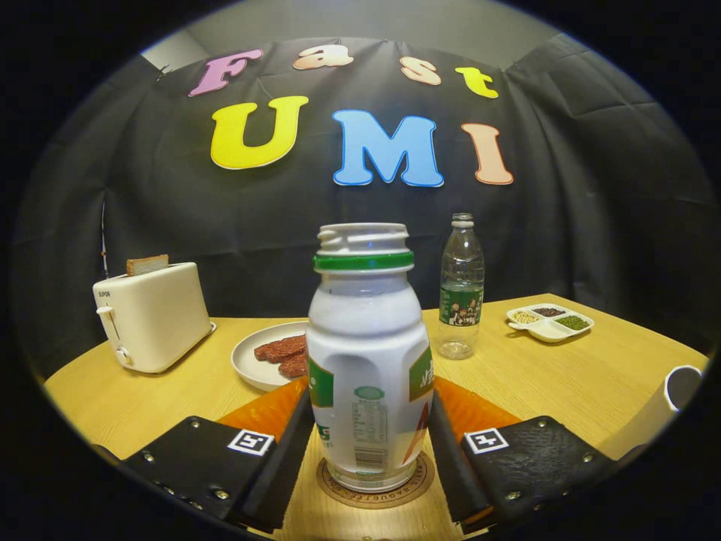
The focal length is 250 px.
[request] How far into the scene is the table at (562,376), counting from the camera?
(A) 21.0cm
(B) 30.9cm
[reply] (A)
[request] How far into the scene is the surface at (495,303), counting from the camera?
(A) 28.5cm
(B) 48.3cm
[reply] (B)
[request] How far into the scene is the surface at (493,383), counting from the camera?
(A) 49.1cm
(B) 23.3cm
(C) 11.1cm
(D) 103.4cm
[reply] (B)
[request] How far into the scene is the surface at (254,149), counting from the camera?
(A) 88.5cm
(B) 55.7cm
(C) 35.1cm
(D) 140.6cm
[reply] (B)
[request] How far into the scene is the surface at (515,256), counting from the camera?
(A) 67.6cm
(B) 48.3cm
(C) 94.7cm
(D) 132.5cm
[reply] (A)
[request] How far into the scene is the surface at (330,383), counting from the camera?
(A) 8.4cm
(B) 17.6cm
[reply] (A)
